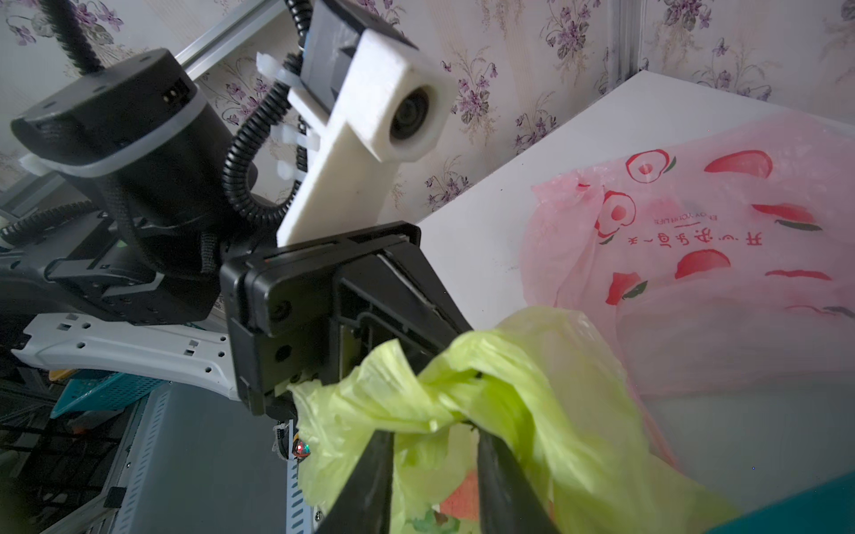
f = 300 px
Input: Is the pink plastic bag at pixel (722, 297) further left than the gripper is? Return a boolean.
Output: False
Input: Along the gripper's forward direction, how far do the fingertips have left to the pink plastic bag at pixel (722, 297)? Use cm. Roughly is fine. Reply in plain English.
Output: Along where the gripper points, the separation between its tips and the pink plastic bag at pixel (722, 297) is 21cm.
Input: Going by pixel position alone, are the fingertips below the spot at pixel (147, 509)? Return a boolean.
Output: False.
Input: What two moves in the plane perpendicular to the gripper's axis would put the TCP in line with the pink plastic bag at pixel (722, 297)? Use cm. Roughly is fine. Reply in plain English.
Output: The in-plane displacement from the gripper axis to the pink plastic bag at pixel (722, 297) amounts to 31cm to the right and 9cm down.
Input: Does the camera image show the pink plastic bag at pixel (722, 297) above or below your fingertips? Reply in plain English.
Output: In the camera image, the pink plastic bag at pixel (722, 297) is above the fingertips.
